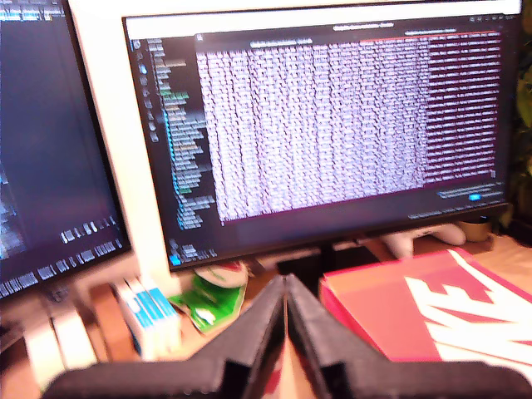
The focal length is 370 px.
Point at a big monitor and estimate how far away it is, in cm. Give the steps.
Location: (320, 124)
Edge pixels: (146, 144), (514, 82)
Span in pixels = √((514 − 146)² + (144 − 82)²) = 373 px
True span ≈ 54.1 cm
Depth = focal length × true span ÷ span in pixels = 370 × 54.1 ÷ 373 = 53.7 cm
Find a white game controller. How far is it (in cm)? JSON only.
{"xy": [400, 243], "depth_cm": 71.5}
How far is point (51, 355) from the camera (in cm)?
47.0
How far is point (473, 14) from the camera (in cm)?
52.5
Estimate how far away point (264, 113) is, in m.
0.49
